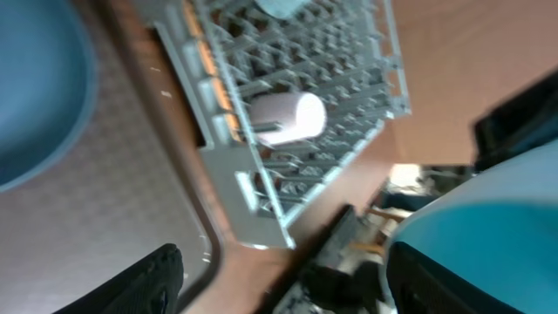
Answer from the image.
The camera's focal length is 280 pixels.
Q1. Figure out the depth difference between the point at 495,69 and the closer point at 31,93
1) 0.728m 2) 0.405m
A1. 2

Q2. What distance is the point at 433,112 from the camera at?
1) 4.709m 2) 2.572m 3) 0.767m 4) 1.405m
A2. 3

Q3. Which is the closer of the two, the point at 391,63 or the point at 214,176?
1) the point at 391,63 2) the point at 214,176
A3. 2

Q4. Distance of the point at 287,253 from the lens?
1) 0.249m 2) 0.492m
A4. 2

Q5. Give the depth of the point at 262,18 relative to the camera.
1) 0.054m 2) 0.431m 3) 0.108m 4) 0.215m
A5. 2

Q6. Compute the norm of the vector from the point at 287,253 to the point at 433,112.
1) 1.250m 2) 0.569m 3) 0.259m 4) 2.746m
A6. 2

